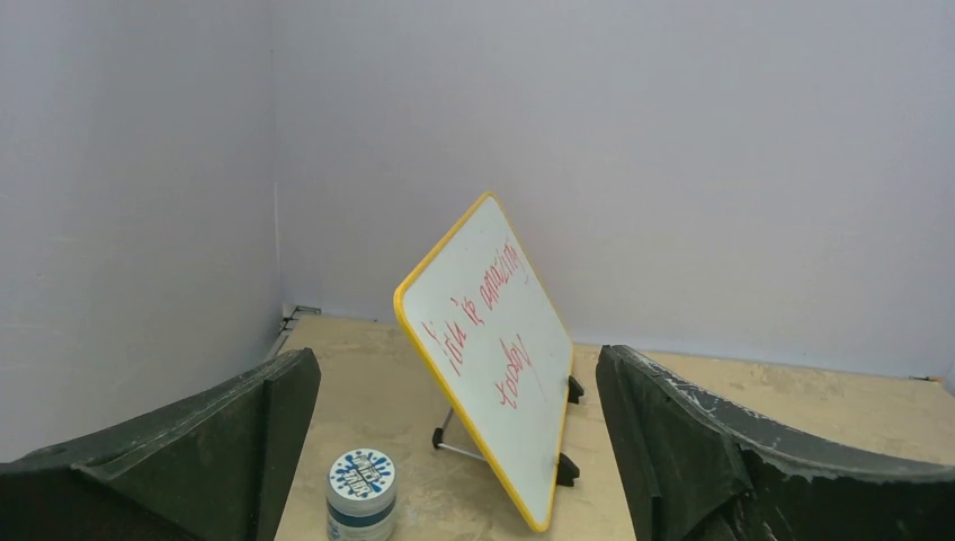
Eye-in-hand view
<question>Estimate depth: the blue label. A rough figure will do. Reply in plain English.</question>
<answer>0.42 m.</answer>
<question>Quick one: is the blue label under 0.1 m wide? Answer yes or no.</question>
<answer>yes</answer>
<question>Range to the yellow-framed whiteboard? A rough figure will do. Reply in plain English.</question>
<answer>That's 0.50 m.</answer>
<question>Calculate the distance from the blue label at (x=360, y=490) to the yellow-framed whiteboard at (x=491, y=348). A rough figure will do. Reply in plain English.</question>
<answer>That's roughly 0.18 m.</answer>
